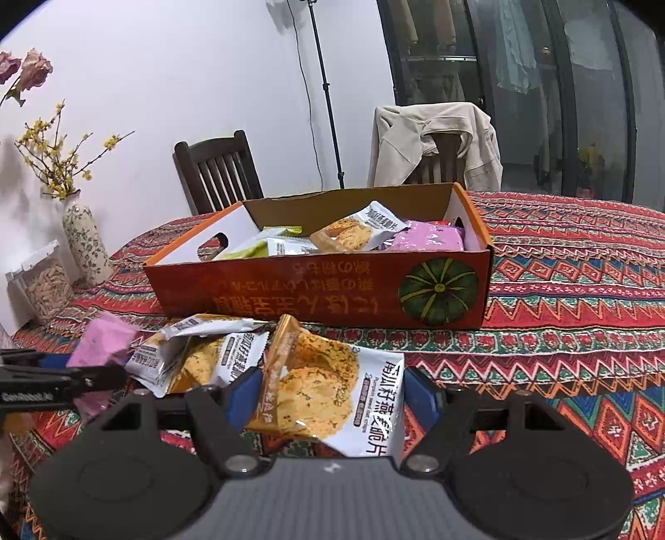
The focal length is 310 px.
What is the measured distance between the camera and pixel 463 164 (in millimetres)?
1084

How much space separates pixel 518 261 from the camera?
306 millimetres

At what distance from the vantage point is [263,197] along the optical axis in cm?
120.4

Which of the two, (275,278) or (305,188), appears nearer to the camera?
(275,278)

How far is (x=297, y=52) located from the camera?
1384 mm

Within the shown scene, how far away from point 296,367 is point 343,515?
0.299ft

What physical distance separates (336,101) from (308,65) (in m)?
0.284

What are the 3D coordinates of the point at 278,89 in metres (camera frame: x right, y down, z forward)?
(-0.285, -1.081, 1.299)

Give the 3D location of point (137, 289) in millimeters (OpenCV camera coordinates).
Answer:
(-305, -16, 410)

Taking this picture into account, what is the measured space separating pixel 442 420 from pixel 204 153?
41.73 inches

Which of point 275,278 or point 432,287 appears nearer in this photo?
point 432,287

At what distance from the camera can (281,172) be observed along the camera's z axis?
140.3 cm

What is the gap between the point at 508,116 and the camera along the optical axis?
5.543ft

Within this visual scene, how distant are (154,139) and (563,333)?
39.68 inches

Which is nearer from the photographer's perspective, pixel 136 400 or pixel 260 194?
pixel 136 400

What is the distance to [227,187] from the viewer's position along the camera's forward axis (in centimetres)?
101.9

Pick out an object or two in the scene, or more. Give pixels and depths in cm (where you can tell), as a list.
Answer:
- pink packet (104, 341): 19.3 cm
- clear jar (46, 283)
- white-and-orange oat crisp packet (333, 386): 12.5 cm
- beige jacket (406, 136): 108.9 cm

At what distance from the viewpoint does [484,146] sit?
996mm
